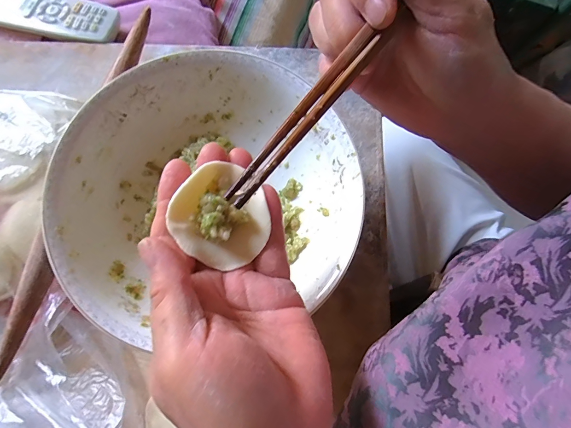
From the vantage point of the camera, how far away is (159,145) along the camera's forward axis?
29.4 centimetres

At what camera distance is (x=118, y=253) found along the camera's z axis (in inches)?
10.37

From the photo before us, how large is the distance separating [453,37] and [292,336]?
16.2 centimetres

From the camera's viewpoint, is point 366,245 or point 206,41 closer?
point 366,245

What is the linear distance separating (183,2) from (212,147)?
1.035 feet

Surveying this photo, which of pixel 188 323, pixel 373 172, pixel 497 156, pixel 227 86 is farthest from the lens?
pixel 373 172

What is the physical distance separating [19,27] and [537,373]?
0.526m

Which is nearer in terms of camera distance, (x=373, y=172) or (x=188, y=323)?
(x=188, y=323)

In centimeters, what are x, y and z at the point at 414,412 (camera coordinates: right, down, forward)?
(6.7, 10.3, 17.2)

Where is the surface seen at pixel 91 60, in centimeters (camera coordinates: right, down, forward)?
(-19.9, -15.7, 34.1)

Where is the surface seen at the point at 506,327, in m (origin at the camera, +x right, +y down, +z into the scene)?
(0.117, 0.060, 0.175)

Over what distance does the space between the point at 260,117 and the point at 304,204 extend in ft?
0.283

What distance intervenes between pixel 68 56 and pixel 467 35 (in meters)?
0.367

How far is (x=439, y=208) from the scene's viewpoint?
420 mm

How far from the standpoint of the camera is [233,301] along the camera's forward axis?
0.171m

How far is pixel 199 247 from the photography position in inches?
6.79

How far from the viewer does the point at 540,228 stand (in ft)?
0.599

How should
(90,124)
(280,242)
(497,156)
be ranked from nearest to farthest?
(280,242), (497,156), (90,124)

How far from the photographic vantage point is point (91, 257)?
242mm

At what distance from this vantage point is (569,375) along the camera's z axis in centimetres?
15.7

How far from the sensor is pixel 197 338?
0.129m
